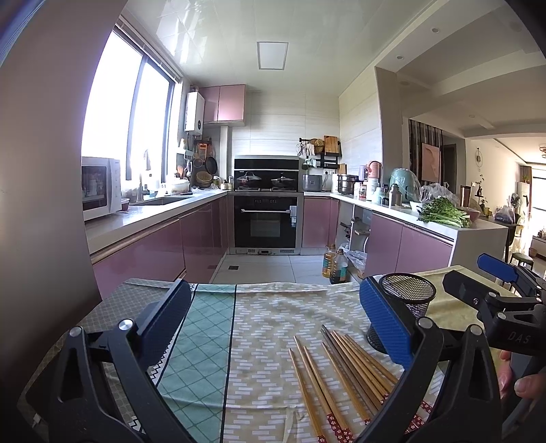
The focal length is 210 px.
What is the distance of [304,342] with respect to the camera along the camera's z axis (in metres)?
0.248

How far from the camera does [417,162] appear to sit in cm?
286.7

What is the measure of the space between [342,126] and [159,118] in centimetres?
235.0

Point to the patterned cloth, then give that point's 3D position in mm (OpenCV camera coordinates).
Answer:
(273,324), at (-3, 156, 288)

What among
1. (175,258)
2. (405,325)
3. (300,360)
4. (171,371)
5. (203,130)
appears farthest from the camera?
(203,130)

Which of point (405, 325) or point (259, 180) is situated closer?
point (405, 325)

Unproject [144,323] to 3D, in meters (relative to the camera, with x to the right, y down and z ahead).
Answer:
(-0.054, 0.043, 0.067)

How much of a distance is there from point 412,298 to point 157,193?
184.9 cm

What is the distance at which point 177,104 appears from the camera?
6.311ft

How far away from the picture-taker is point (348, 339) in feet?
0.812

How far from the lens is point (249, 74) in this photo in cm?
208.1

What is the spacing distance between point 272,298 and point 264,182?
7.466 feet

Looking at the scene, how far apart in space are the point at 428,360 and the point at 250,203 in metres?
2.365

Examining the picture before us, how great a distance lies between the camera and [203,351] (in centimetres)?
22.1

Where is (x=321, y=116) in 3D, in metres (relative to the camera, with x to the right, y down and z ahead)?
(0.666, -1.496, 2.705)

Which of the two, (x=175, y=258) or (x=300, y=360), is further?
(x=175, y=258)

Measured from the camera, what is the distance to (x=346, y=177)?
2098mm

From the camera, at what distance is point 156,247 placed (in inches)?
30.81
